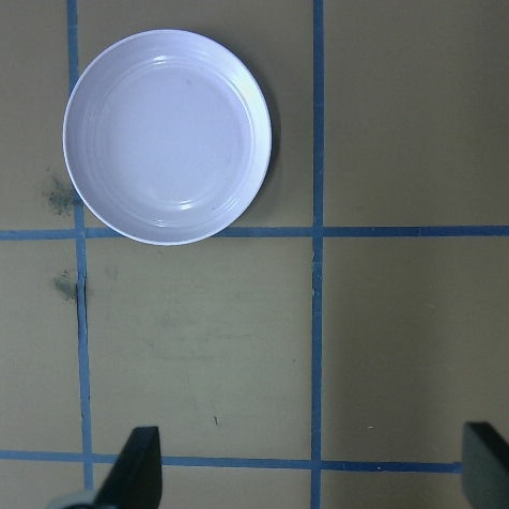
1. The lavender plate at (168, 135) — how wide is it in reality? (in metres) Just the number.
0.200
